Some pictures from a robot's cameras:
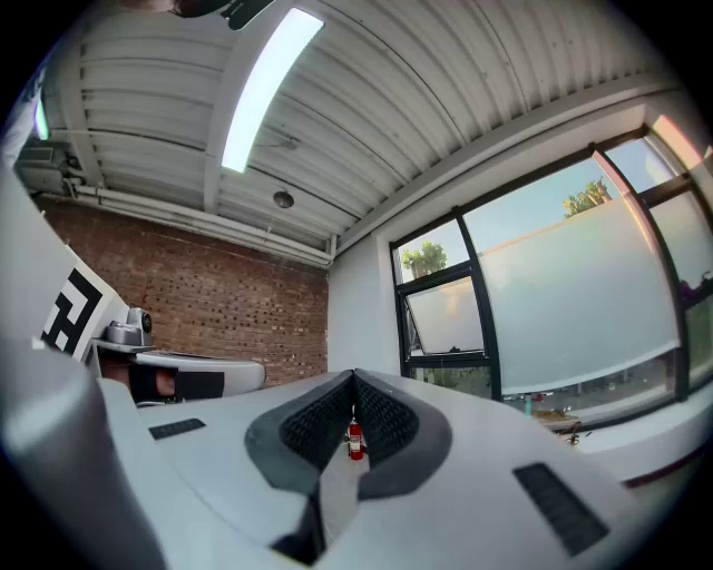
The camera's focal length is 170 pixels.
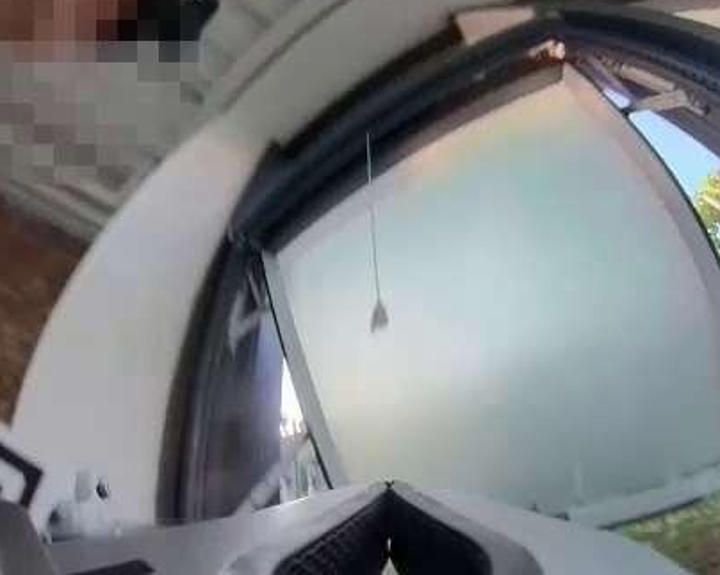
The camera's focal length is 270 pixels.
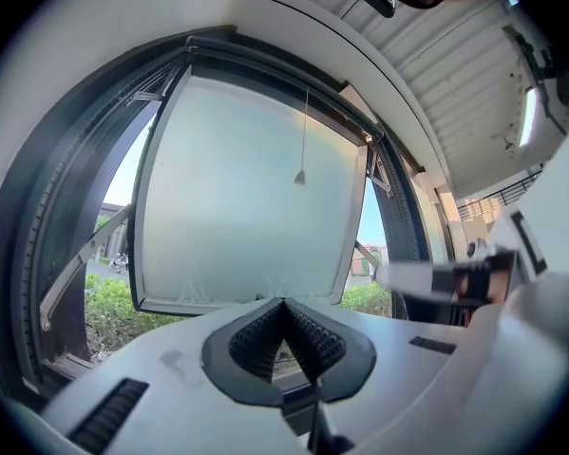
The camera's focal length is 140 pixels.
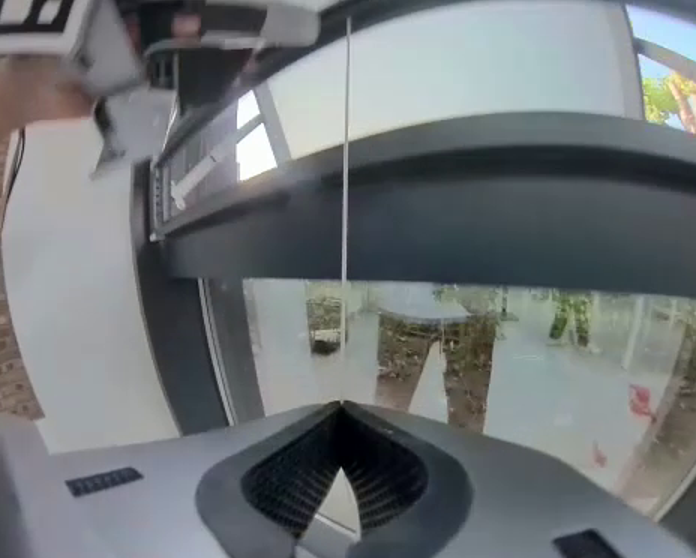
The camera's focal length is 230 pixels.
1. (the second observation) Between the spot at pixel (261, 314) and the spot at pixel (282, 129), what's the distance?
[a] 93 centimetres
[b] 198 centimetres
[a] 93 centimetres
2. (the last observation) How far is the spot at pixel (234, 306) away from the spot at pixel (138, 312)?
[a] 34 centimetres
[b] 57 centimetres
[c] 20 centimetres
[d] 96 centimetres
[c] 20 centimetres
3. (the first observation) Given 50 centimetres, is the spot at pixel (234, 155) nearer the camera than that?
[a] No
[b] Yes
[a] No
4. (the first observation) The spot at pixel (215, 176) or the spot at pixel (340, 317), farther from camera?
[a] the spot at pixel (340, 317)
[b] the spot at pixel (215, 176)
[a] the spot at pixel (340, 317)
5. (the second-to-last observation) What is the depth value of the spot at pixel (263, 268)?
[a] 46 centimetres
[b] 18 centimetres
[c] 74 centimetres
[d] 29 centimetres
[a] 46 centimetres
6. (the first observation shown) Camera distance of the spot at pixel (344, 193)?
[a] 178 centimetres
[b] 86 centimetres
[a] 178 centimetres
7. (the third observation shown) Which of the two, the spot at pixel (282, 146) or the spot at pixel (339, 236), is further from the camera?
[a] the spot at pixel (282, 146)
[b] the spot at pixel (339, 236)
[b] the spot at pixel (339, 236)
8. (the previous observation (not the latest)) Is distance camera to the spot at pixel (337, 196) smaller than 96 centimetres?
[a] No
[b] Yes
[b] Yes
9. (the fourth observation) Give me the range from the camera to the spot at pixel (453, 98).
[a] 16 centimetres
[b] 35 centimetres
[b] 35 centimetres
